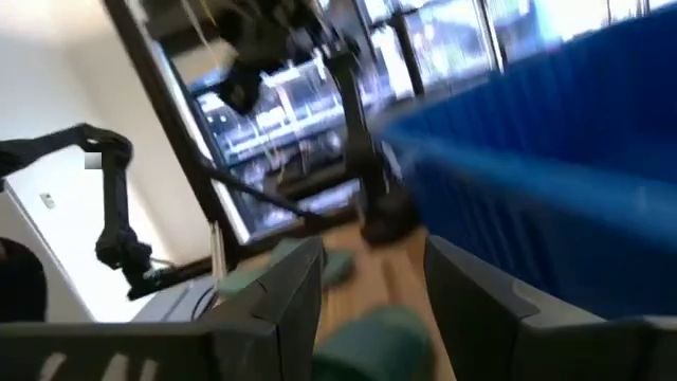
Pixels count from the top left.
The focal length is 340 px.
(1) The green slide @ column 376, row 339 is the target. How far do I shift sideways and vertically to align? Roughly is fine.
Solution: 1 in right / 7 in down.
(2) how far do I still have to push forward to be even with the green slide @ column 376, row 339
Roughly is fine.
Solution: 6 in.
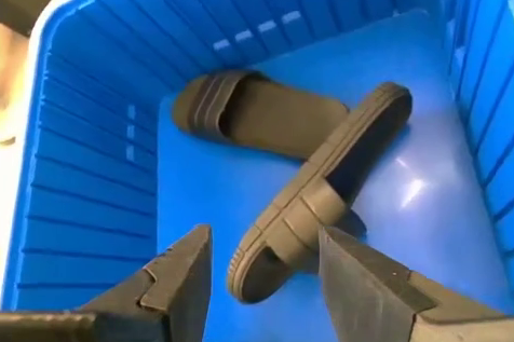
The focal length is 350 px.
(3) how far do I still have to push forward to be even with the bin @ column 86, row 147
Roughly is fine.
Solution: 12 in.
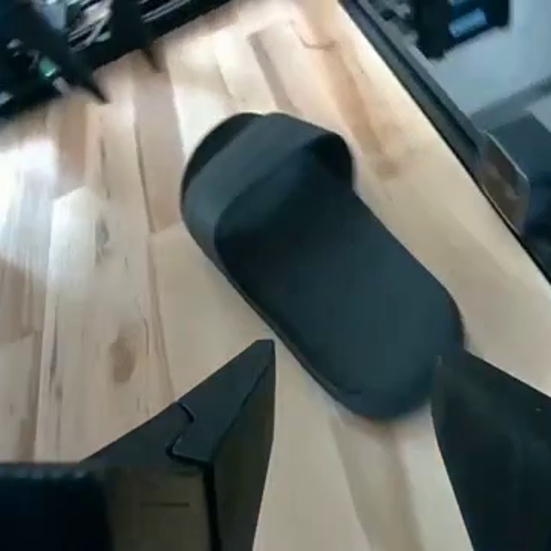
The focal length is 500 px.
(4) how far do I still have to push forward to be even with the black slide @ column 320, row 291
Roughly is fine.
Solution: 6 in.
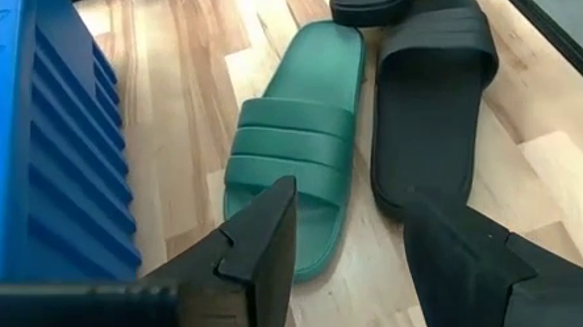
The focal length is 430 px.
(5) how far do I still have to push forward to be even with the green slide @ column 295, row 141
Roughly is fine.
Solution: 8 in.
